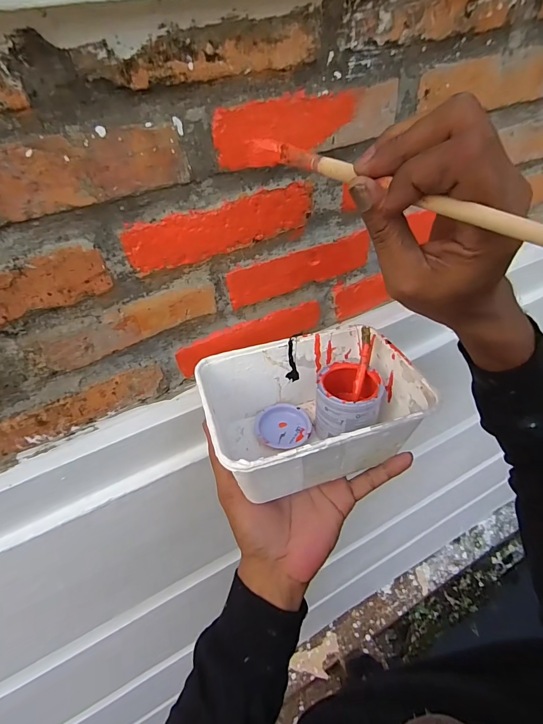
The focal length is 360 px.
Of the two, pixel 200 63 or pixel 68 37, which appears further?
pixel 200 63

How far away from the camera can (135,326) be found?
0.311 m

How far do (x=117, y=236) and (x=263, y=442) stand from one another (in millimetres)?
205

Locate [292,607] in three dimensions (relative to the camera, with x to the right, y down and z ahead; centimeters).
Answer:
(1.7, 20.3, 30.1)

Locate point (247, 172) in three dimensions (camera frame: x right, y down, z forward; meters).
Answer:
(-0.018, -0.149, 0.285)

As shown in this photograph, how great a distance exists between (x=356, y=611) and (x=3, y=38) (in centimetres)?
163.1

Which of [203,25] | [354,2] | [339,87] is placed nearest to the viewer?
[203,25]

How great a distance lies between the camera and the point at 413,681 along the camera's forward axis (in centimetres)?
32.2

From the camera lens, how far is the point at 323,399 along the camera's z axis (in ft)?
1.004

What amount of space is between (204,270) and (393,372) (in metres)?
0.189

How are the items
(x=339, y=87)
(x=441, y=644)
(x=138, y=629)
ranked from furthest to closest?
1. (x=441, y=644)
2. (x=138, y=629)
3. (x=339, y=87)

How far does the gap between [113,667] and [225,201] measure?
141.7cm

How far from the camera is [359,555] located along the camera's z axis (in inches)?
37.93

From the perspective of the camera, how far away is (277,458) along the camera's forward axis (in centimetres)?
23.6

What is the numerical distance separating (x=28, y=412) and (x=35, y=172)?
0.633 feet

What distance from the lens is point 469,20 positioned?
280 millimetres

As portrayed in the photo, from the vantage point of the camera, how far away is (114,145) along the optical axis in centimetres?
23.0

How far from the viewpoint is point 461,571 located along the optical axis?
4.616 ft

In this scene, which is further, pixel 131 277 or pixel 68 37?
pixel 131 277

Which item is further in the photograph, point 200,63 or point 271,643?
point 271,643

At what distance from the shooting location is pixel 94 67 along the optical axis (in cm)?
20.3

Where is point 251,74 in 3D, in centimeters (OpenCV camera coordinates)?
(-1.3, -19.2, 24.2)

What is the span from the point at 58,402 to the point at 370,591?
4.738ft
